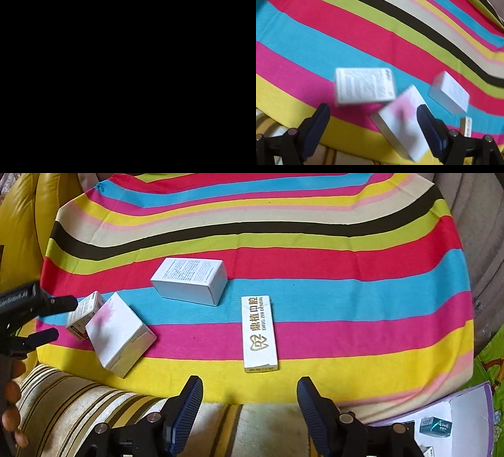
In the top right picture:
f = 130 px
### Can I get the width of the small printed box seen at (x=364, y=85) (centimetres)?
Something like 4.0 cm.

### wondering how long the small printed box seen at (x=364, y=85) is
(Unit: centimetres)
My estimate is 6.8 cm.

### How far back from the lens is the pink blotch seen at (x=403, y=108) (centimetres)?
Its depth is about 15.7 cm.

